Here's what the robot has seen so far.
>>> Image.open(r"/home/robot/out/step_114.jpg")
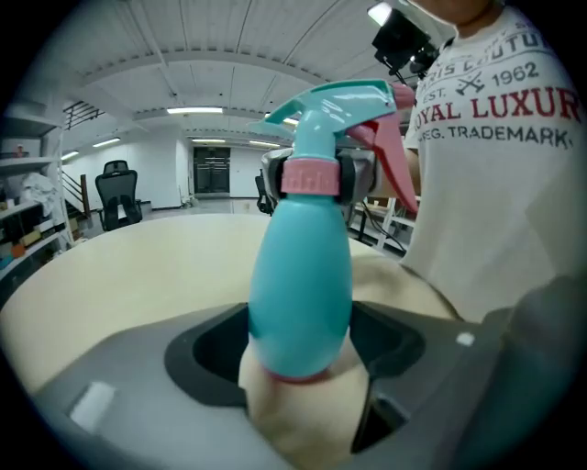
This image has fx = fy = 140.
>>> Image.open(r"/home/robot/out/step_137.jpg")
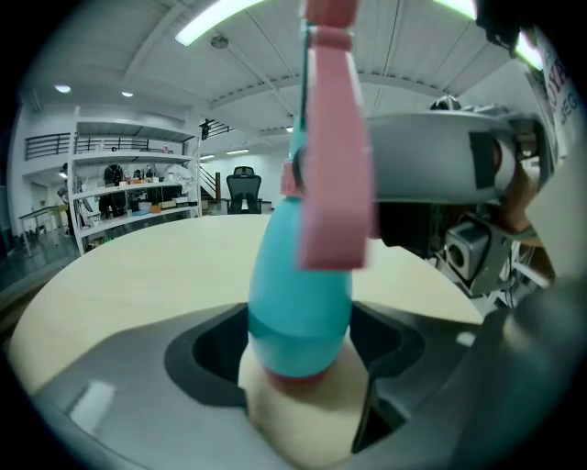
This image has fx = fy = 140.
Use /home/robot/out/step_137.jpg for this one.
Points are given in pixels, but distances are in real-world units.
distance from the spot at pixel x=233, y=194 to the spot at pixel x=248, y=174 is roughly 384 millimeters
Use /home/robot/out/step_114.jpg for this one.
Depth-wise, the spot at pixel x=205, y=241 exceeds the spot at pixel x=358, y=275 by 71 millimeters.
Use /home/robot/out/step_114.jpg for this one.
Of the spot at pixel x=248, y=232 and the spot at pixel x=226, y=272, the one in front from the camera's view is the spot at pixel x=226, y=272.
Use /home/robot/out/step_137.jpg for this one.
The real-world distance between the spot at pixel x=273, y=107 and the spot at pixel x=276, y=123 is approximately 858 millimeters.
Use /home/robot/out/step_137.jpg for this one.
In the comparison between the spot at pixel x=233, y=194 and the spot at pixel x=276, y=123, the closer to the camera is the spot at pixel x=233, y=194.
